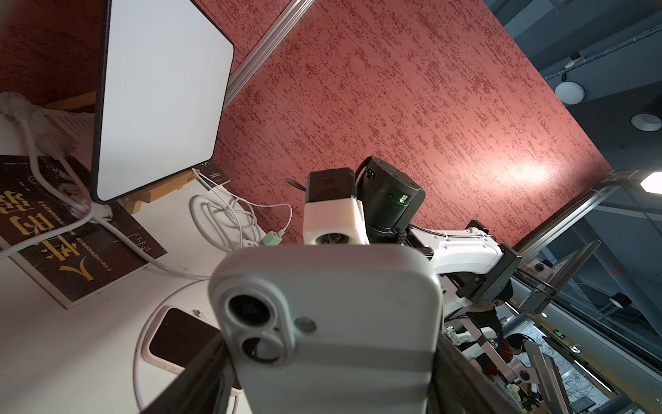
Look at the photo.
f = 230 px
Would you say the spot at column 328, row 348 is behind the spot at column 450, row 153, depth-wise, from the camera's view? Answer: No
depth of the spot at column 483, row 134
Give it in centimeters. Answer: 73.6 cm
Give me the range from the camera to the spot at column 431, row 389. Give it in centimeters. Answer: 8.1 cm
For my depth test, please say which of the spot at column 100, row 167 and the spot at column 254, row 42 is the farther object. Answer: The spot at column 254, row 42
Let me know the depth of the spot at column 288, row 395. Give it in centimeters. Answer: 8.1 cm
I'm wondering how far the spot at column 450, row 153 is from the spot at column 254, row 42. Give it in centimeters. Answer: 68.9 cm
